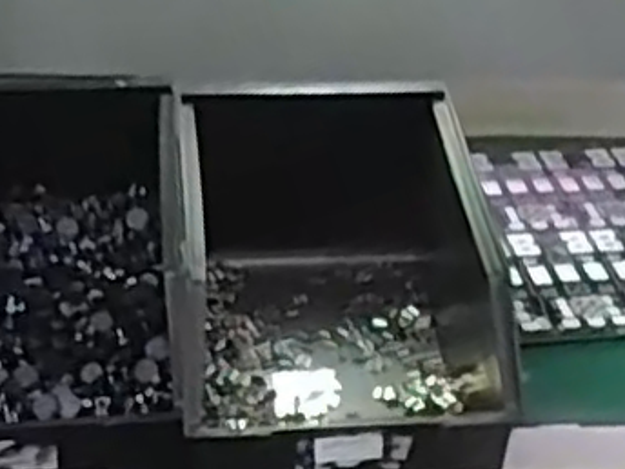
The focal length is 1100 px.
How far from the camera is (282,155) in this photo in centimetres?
68.3

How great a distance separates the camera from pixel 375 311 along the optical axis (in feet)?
2.247

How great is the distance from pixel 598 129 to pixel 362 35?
232mm

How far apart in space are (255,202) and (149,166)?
2.72 inches

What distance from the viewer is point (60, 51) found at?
784 mm

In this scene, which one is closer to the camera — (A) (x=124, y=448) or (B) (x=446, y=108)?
(A) (x=124, y=448)

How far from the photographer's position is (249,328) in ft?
2.155

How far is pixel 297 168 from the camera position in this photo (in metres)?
0.688

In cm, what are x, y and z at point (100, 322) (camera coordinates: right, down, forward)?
(-11.7, 4.9, 61.0)

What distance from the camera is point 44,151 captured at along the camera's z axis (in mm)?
670

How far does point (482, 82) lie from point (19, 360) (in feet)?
1.381

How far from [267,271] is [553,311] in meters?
0.183

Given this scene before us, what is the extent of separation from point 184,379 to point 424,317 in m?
0.219

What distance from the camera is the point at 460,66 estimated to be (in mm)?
819

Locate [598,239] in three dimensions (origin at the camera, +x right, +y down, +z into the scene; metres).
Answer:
(0.199, 0.003, 0.760)

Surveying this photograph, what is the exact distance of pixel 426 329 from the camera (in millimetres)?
668

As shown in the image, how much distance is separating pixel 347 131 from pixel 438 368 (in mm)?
156

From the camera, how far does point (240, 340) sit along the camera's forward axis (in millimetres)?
647

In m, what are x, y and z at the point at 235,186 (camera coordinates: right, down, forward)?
(-0.048, -0.030, 0.691)
